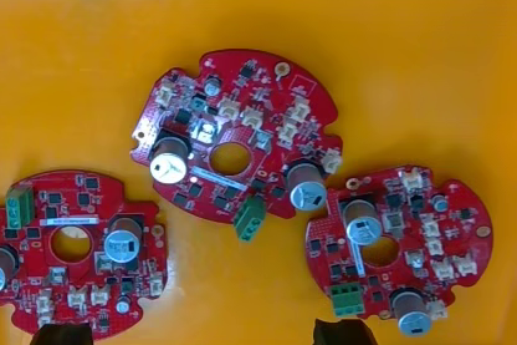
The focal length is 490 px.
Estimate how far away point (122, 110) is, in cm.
22.5
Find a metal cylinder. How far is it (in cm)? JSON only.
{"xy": [306, 188], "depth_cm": 21.4}
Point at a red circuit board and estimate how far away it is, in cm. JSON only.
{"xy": [91, 202], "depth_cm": 23.5}
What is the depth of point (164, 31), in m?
0.213
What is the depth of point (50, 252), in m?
0.239
